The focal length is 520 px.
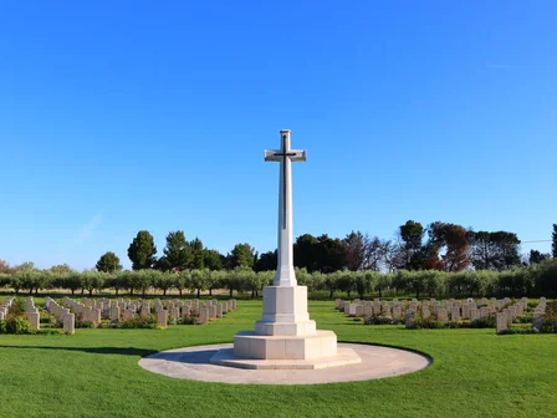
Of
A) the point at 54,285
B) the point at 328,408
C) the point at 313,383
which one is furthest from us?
the point at 54,285

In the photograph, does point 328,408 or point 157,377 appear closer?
point 328,408

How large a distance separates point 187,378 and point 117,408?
83.6 inches

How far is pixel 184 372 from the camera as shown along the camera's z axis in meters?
9.84

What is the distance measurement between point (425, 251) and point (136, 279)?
133ft

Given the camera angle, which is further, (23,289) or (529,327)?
(23,289)

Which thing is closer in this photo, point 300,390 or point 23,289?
point 300,390

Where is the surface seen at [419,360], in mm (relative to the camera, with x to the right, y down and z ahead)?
(3030, 3243, 11098)

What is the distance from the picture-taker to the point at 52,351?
1223 cm

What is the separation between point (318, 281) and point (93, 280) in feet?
78.2

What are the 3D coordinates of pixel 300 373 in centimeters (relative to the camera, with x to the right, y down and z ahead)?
(41, 308, 971)

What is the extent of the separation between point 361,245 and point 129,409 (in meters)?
69.5

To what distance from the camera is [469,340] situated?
47.8ft

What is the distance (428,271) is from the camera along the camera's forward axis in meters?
48.8

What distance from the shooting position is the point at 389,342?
14.1 m

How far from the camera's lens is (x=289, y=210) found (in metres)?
12.3

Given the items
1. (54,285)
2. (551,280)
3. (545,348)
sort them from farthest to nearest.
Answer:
(54,285)
(551,280)
(545,348)

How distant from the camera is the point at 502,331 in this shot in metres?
16.6

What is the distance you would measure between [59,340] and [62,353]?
3699 mm

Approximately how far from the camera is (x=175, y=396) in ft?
25.7

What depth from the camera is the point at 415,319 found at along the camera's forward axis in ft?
63.4

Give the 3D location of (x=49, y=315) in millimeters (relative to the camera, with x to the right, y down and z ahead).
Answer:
(-10334, 4796, 23600)

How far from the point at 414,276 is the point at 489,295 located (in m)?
7.07
